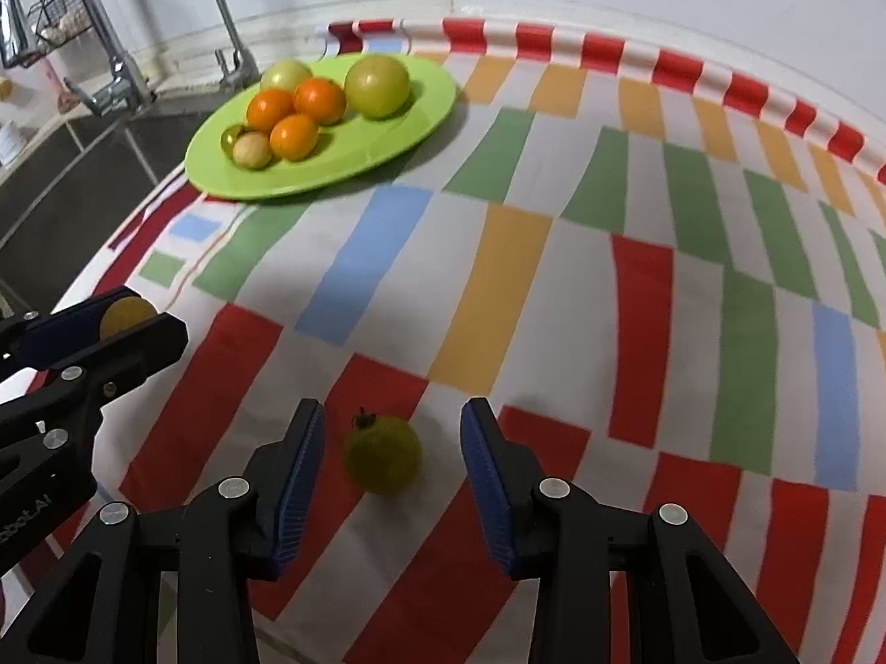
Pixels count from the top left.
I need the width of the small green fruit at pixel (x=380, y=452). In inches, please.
About 1.1 in.
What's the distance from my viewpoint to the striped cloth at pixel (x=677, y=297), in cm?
Somewhere near 16.9 cm.
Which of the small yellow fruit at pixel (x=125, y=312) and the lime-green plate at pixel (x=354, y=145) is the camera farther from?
Looks like the lime-green plate.
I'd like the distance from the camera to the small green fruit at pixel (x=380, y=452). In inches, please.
5.1 in.
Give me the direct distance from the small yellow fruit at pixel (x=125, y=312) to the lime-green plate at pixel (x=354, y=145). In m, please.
~0.198 m
